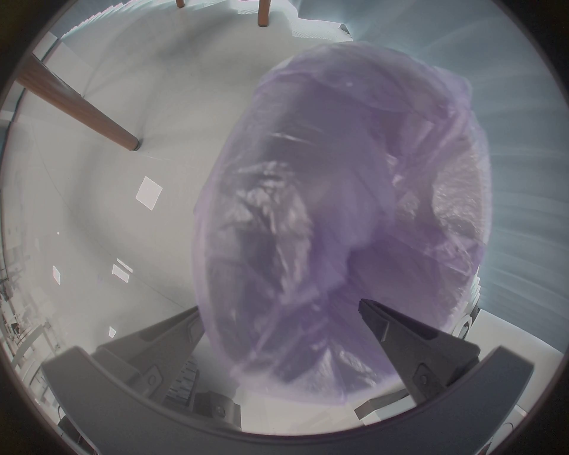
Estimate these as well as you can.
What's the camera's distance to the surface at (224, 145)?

The surface at (224, 145) sits about 0.263 metres away.

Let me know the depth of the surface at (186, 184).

0.268 metres or so.

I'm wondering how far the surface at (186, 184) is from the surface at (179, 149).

Close to 0.079 metres.

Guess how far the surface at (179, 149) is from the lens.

Close to 0.255 metres.

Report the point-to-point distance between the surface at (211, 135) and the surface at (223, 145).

Best guess: 0.039 metres.

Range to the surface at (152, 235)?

Maybe 0.265 metres.

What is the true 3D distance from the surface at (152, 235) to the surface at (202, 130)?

That's roughly 0.245 metres.

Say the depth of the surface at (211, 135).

It's 0.263 metres away.

